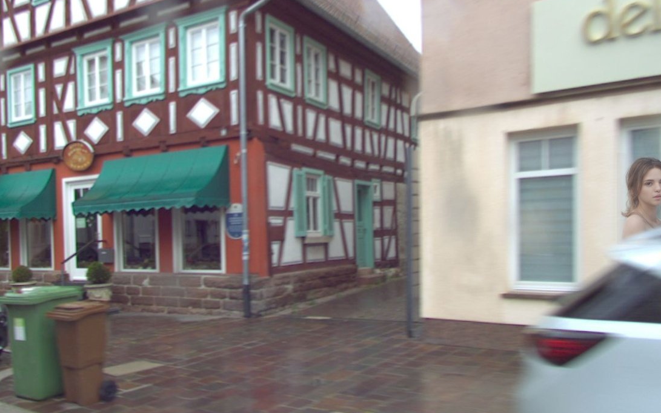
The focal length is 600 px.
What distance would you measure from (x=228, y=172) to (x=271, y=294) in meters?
2.31

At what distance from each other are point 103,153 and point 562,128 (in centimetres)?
900

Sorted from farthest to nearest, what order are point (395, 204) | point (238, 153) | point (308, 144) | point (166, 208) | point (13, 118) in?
point (395, 204)
point (13, 118)
point (308, 144)
point (166, 208)
point (238, 153)

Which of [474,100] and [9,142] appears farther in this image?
[9,142]

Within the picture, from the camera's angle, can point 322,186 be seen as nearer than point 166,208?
No

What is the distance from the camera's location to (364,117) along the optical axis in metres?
15.5

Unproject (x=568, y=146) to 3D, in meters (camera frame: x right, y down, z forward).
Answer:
(2.65, -0.64, 7.46)

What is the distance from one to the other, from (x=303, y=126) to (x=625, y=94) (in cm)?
668

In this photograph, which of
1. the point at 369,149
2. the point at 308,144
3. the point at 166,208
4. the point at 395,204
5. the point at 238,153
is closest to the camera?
the point at 238,153

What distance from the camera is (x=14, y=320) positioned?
5.36 metres

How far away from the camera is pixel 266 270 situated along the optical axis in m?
10.9

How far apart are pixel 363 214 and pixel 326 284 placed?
10.4ft

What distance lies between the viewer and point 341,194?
14.2 m

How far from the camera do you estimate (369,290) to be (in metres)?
14.4

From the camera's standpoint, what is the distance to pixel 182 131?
37.5ft

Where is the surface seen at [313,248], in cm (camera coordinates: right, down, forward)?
(-38, 86, 1272)

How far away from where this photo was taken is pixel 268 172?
1123 centimetres

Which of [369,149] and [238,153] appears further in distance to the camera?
[369,149]

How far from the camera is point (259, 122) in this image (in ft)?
36.1

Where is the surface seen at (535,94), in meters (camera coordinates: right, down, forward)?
(2.27, -1.21, 7.41)

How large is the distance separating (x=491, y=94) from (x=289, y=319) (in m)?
4.62

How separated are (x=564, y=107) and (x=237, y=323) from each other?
615 cm

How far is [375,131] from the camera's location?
16.2m
